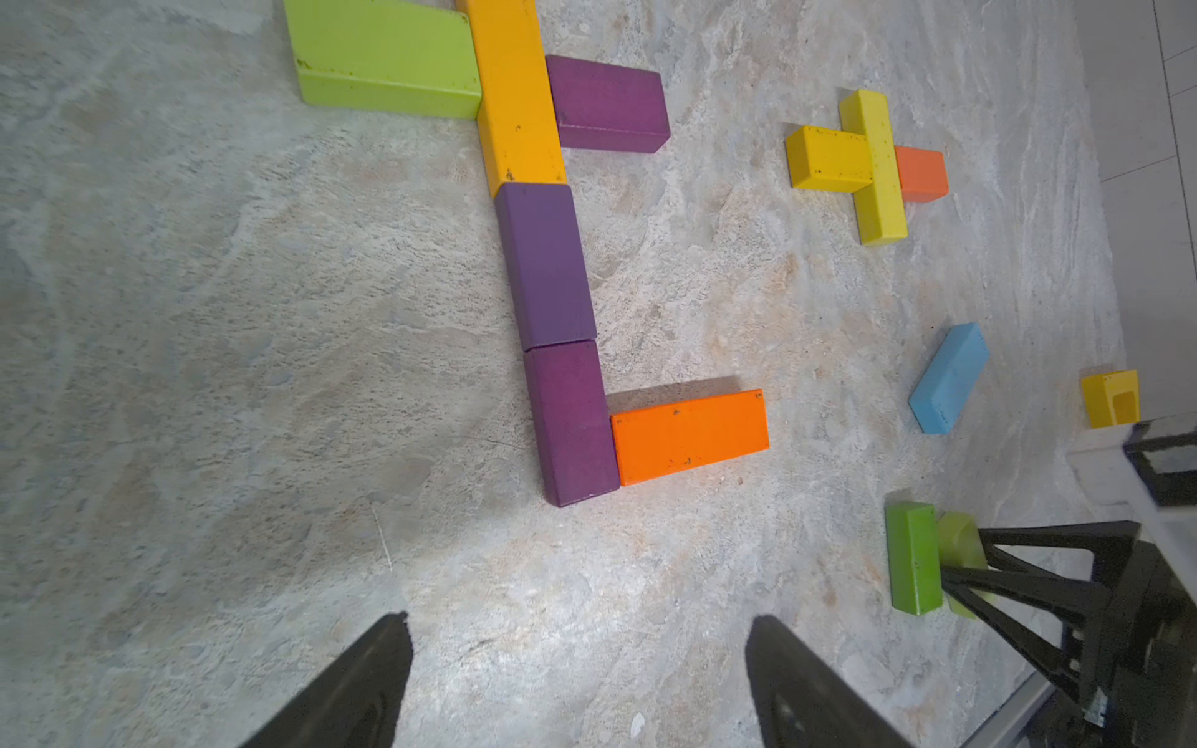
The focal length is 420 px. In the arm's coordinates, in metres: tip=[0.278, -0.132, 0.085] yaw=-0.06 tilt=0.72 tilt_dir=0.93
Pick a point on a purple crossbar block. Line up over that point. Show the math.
Purple crossbar block: at (538, 219)
Going straight down, the gripper lands at: (500, 556)
Offset right in the image ≈ 0.007 m
Offset up in the image ≈ 0.120 m
Image right, in the arm's axes = (cos(yaw), sin(yaw)) = (cos(-0.06), sin(-0.06)) = (0.998, -0.060)
Image up, in the arm's axes = (-sin(yaw), cos(yaw)) = (0.060, 0.998)
Move = offset right × image right + offset up × image up = 0.007 × (0.998, -0.060) + 0.120 × (0.060, 0.998) = (0.014, 0.119) m
New position = tip + move = (0.278, -0.132) + (0.014, 0.119) = (0.292, -0.013) m
Distance to move = √(0.014² + 0.119²) = 0.120 m
Lined up already (within 0.02 m)? 0.120 ≥ 0.02, so no
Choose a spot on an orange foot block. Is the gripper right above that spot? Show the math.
Orange foot block: at (675, 437)
Going straight down, the gripper lands at: (500, 556)
Offset right in the image ≈ 0.072 m
Offset up in the image ≈ 0.042 m
Image right, in the arm's axes = (cos(yaw), sin(yaw)) = (cos(-0.06), sin(-0.06)) = (0.998, -0.060)
Image up, in the arm's axes = (-sin(yaw), cos(yaw)) = (0.060, 0.998)
Move = offset right × image right + offset up × image up = 0.072 × (0.998, -0.060) + 0.042 × (0.060, 0.998) = (0.074, 0.038) m
New position = tip + move = (0.278, -0.132) + (0.074, 0.038) = (0.352, -0.094) m
Distance to move = √(0.074² + 0.038²) = 0.083 m
Lined up (within 0.02 m)? 0.083 ≥ 0.02, so no
